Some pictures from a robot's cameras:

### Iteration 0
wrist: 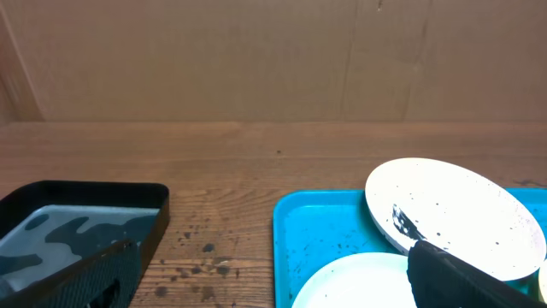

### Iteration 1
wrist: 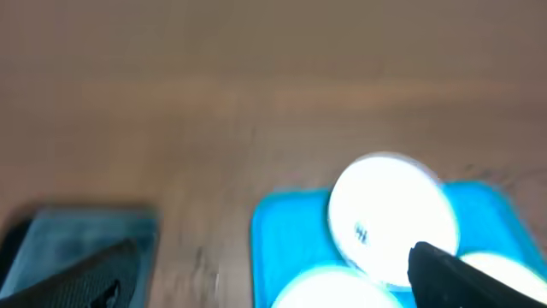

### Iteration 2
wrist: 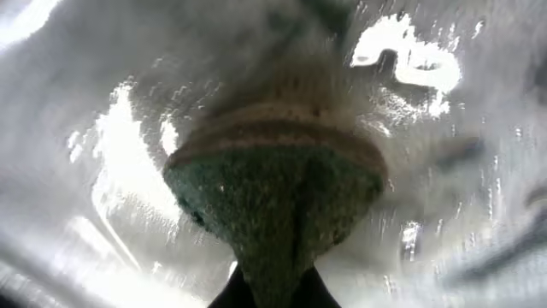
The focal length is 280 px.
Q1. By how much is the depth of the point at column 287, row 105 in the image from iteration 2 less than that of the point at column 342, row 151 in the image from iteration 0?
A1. 42.9 centimetres

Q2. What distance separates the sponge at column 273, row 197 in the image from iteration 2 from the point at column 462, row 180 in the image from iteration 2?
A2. About 6.0 centimetres

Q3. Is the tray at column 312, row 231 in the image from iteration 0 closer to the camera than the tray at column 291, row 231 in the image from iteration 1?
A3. Yep

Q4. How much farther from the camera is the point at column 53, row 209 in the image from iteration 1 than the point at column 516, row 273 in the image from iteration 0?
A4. 13.5 centimetres

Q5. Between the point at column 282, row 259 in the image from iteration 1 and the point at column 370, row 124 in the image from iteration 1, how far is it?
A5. About 30.8 centimetres

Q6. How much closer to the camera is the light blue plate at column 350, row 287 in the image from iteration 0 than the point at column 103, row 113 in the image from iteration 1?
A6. 24.5 centimetres

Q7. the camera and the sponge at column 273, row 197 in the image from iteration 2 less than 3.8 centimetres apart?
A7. Nope

